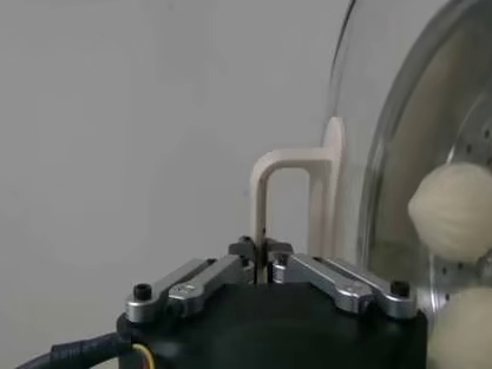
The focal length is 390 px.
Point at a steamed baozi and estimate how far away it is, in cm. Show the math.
Location: (456, 211)
Edges: (428, 174), (491, 248)
Size in the image = sqrt((491 - 428)**2 + (248 - 174)**2) = 97 px
True size ~ 7.0 cm
Distance from the camera = focal length * true size / size in the image = 390 * 7.0 / 97 = 28.1 cm
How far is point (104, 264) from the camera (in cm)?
57.6
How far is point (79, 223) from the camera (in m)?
0.56
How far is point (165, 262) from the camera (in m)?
0.57
